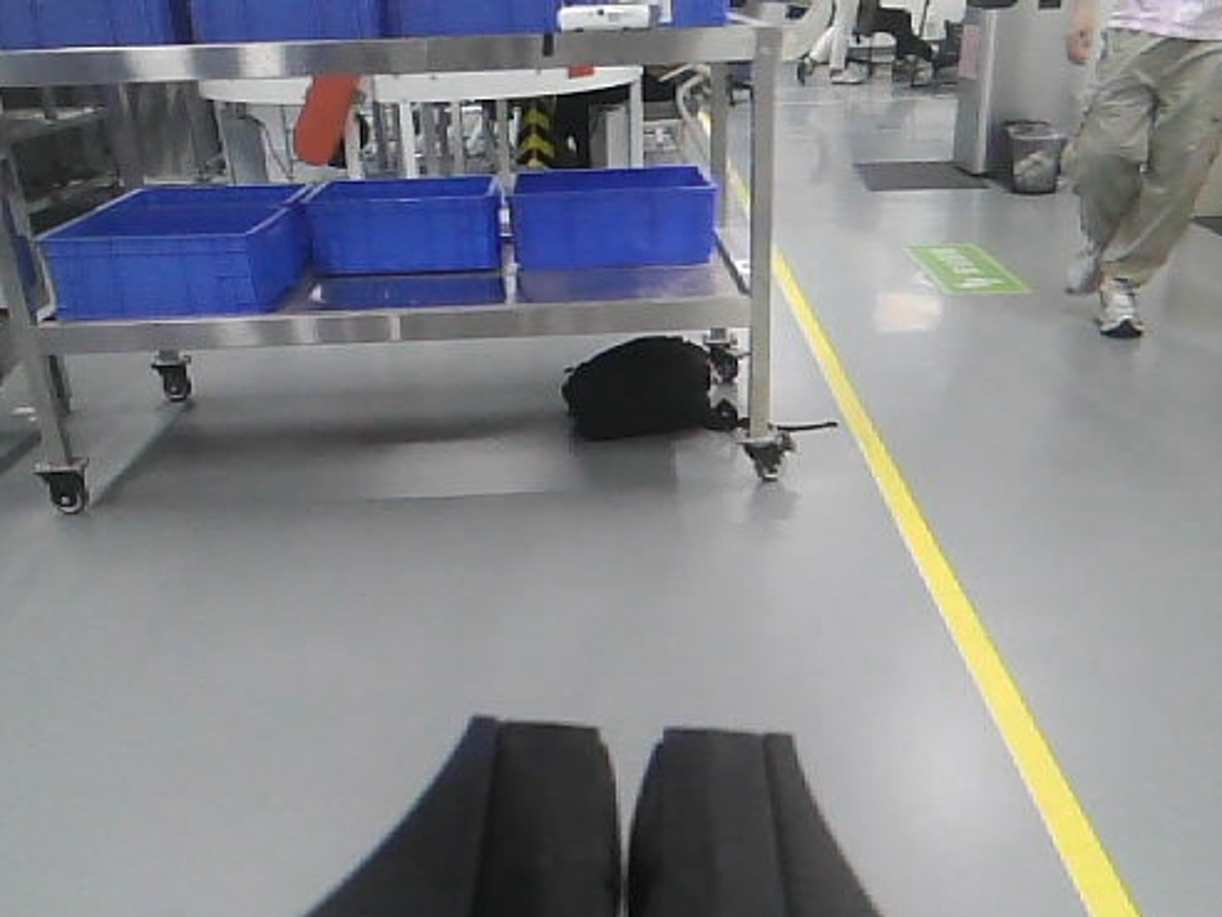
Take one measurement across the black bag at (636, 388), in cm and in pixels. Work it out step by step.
Physical span ≈ 32.4 cm
Opposite edges: (565, 393), (711, 383)
Apparent span = sqrt((711 - 565)^2 + (393 - 383)^2) = 146 px
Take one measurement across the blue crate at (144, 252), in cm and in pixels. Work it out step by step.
Physical span ≈ 51.6 cm
Opposite edges: (46, 255), (309, 248)
Apparent span = sqrt((309 - 46)^2 + (255 - 248)^2) = 263 px
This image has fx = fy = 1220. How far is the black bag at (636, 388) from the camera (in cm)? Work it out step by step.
Depth = focal length * physical span / apparent span = 1220 * 32.4 / 146 = 270.7 cm
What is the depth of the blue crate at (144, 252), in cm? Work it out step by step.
Depth = focal length * physical span / apparent span = 1220 * 51.6 / 263 = 239.4 cm
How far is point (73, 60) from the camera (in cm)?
209.8
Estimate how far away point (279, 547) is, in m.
2.264
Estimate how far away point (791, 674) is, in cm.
180.7
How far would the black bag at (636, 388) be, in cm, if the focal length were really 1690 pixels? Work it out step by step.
Depth = focal length * physical span / apparent span = 1690 * 32.4 / 146 = 375.0 cm
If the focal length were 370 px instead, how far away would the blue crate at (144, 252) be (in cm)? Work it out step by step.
Depth = focal length * physical span / apparent span = 370 * 51.6 / 263 = 72.6 cm
